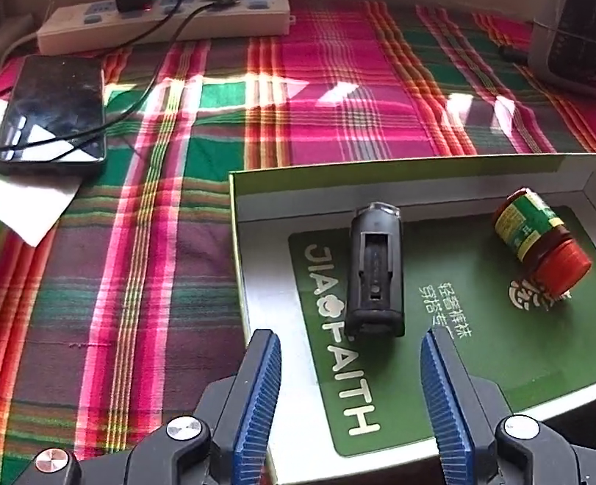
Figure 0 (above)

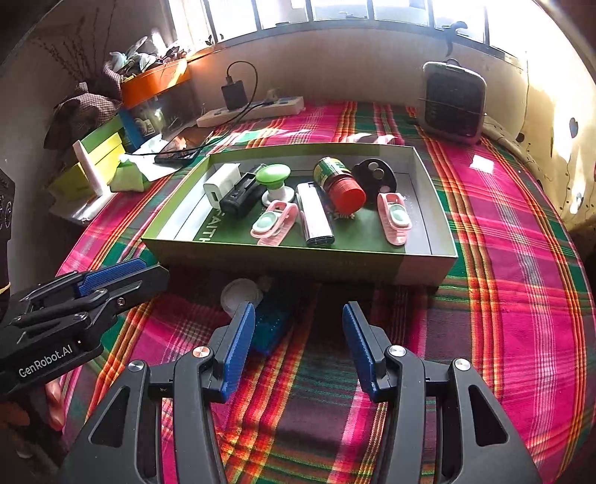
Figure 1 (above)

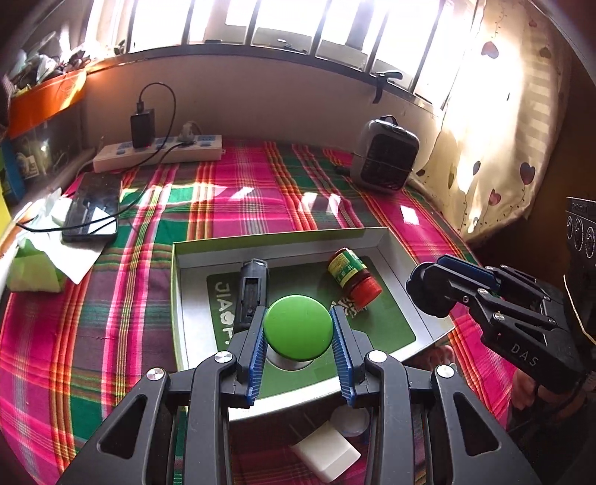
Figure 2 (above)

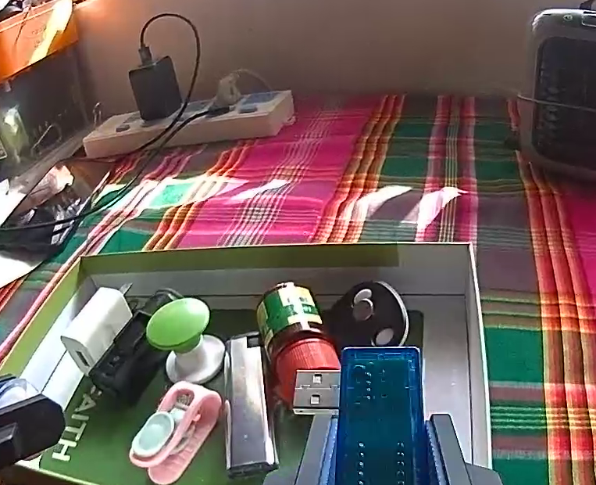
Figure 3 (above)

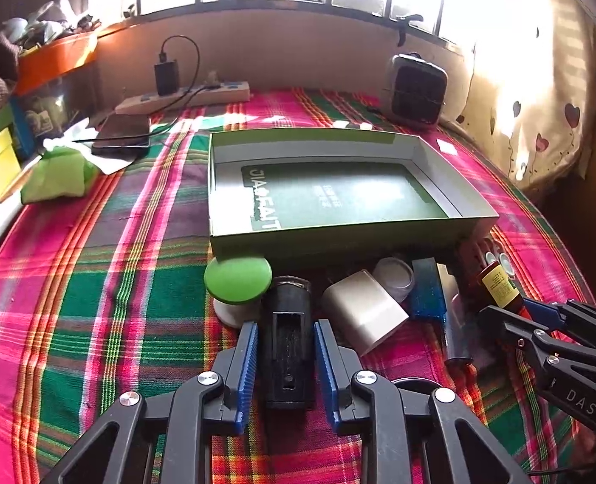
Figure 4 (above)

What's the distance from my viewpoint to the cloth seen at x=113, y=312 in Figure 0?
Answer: Estimated at 20.6 centimetres.
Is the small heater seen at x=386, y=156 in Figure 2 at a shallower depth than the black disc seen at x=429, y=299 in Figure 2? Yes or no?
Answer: No
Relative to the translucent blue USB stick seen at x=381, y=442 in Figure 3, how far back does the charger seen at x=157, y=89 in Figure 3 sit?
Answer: The charger seen at x=157, y=89 in Figure 3 is farther by 40.9 centimetres.
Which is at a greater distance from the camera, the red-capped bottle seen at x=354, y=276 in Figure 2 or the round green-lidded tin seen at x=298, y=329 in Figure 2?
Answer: I'd go with the red-capped bottle.
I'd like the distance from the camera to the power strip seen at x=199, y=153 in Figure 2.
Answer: Its depth is about 34.5 centimetres.
